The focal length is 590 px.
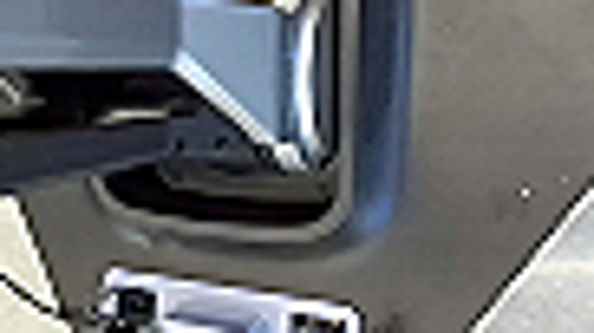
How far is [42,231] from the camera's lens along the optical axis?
0.522m

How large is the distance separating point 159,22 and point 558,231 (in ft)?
0.836

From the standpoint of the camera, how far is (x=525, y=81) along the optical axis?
0.356 m

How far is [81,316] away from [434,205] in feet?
1.041

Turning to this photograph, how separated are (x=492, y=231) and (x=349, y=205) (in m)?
0.088

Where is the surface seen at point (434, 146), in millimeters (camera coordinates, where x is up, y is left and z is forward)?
(12, -86, 373)

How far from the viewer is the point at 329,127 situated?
0.359 metres

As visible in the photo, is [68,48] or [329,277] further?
[329,277]

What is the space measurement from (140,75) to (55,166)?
100 mm

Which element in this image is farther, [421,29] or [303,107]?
[421,29]

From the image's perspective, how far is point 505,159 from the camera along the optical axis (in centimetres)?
36.0

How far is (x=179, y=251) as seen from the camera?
1.514 feet

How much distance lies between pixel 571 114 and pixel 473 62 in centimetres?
6.4

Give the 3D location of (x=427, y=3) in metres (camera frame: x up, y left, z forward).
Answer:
(0.103, -0.082, 0.375)

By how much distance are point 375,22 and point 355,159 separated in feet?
0.283

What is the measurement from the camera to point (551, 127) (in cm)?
35.2

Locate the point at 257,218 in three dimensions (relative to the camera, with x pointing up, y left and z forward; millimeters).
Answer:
(-37, 28, 416)

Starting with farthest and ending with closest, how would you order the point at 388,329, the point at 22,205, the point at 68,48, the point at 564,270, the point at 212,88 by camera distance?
the point at 564,270 > the point at 22,205 > the point at 388,329 > the point at 212,88 > the point at 68,48

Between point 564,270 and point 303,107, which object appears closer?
point 303,107

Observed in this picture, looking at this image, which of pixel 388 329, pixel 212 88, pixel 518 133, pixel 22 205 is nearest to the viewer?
pixel 212 88

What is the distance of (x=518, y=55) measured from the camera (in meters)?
0.358

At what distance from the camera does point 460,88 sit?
36.8 cm

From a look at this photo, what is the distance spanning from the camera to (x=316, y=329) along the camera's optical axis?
0.409 meters
